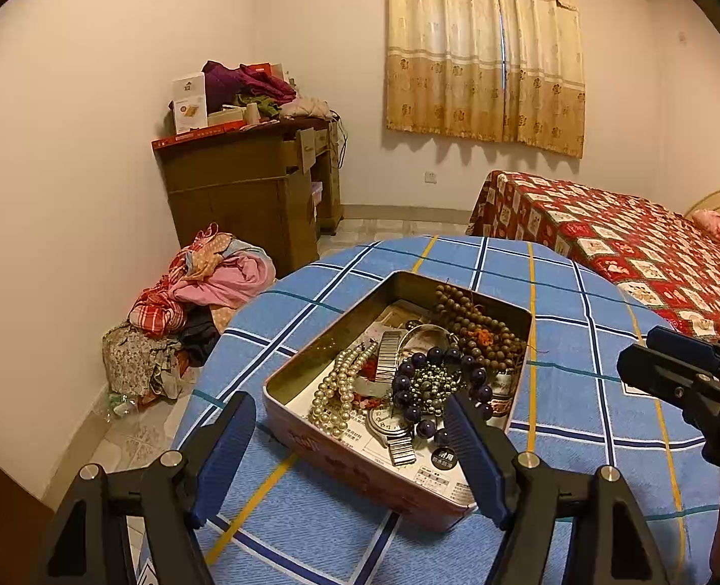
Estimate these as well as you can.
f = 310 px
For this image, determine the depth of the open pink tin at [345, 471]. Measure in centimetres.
Maybe 16cm.
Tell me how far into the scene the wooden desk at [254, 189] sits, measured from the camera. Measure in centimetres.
I'd say 112cm.
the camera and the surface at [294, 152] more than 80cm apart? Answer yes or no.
yes
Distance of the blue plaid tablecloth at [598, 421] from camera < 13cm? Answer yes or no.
no
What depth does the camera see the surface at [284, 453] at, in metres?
Somewhere near 0.19m.
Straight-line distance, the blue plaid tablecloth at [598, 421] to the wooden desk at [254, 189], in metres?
approx 1.23m
